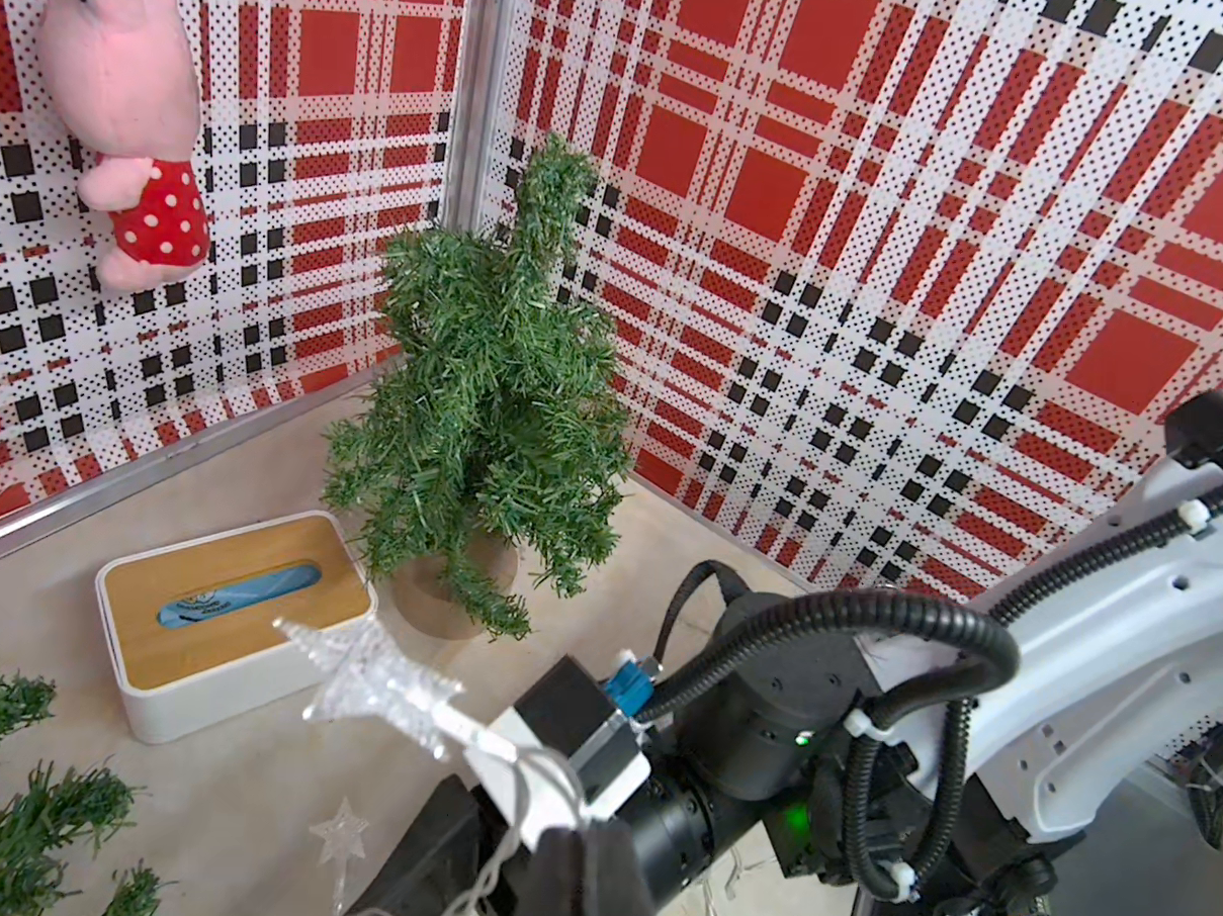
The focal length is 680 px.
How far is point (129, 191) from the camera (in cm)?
46.7
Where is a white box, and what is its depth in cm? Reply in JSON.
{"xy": [199, 656], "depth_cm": 48.3}
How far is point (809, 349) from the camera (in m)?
0.754
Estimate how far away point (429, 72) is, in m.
0.764
